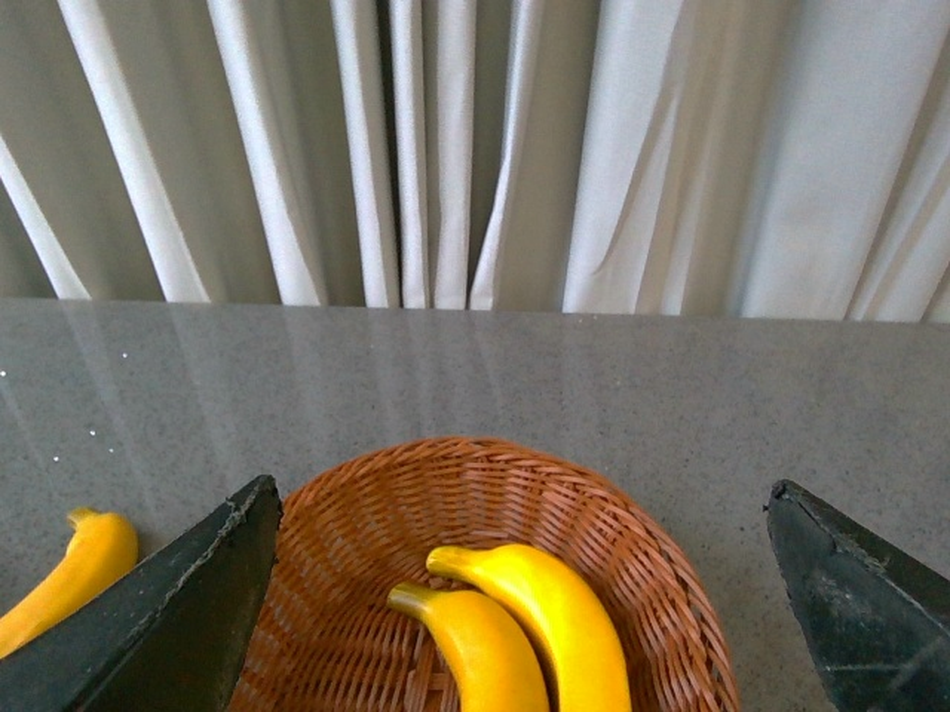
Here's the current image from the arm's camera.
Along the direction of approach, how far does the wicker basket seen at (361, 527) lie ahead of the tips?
Roughly 0.171 m.

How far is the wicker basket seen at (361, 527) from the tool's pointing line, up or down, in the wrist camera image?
Just 0.182 m down.

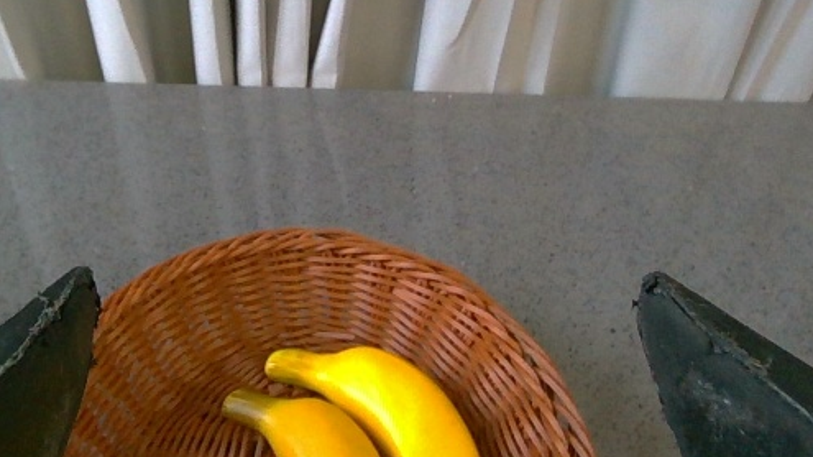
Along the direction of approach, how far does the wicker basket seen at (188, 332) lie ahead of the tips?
Roughly 0.167 m.

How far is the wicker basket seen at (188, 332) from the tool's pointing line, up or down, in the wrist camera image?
Just 0.185 m down.

